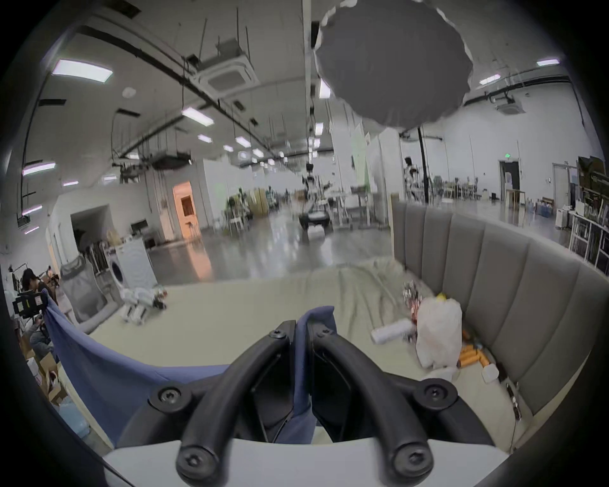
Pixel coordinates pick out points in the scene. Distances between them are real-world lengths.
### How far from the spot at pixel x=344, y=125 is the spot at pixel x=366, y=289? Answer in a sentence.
As the crow flies, the spot at pixel x=366, y=289 to the spot at pixel x=344, y=125 is 6.20 m.

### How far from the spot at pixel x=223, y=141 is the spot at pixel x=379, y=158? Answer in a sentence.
The spot at pixel x=379, y=158 and the spot at pixel x=223, y=141 are 7.07 m apart.

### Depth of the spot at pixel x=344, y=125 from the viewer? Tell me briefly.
The spot at pixel x=344, y=125 sits 5.17 m from the camera.

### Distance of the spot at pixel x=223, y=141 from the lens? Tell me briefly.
The spot at pixel x=223, y=141 sits 6.83 m from the camera.

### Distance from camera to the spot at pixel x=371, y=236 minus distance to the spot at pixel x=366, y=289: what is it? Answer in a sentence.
Behind the spot at pixel x=366, y=289, at a greater camera distance, sits the spot at pixel x=371, y=236, by 2.32 m.

